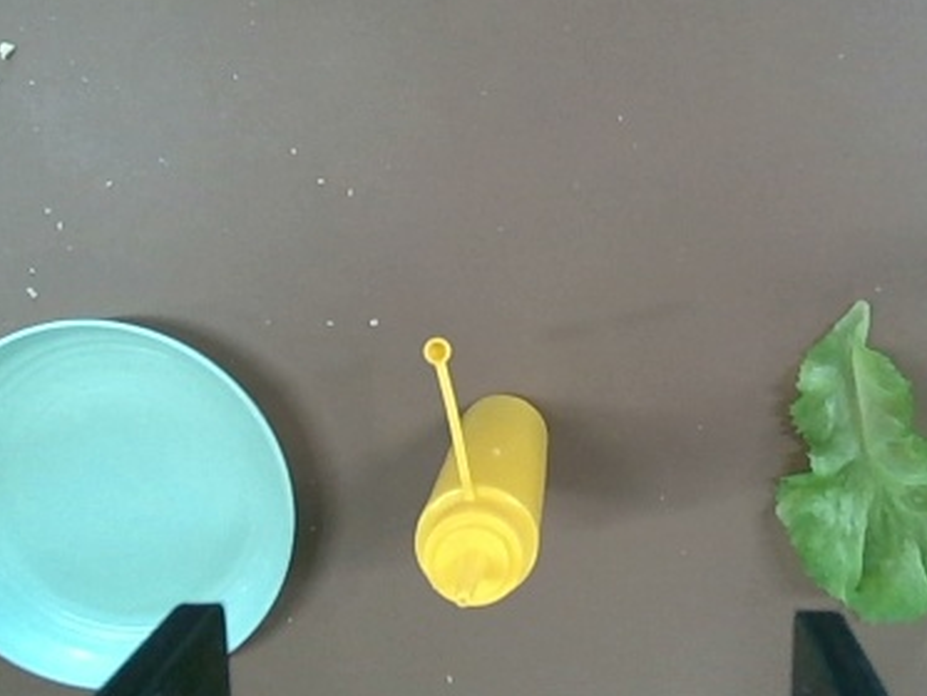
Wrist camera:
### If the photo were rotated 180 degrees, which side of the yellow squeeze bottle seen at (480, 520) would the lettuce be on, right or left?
left

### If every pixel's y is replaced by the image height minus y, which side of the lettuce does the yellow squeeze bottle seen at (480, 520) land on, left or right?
left

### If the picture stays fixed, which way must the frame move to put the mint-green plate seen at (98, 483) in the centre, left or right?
left

